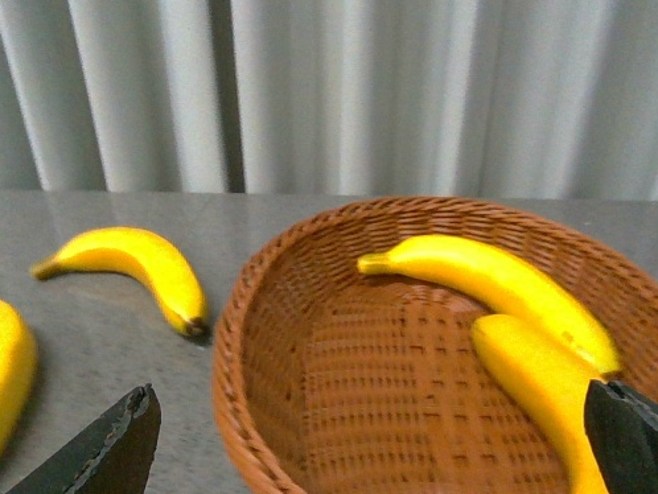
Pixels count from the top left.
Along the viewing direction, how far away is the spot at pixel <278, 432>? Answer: The depth is 260mm.
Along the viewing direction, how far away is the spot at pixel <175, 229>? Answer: The depth is 539mm.
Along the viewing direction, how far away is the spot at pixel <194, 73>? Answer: The depth is 581mm.
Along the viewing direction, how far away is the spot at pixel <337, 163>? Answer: The depth is 643mm.
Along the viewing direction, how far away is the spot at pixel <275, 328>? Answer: The depth is 326mm.
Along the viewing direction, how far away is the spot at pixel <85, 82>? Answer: The depth is 617mm.
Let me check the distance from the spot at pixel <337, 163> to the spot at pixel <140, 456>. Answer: 573mm
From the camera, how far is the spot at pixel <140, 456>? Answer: Looks like 88mm.
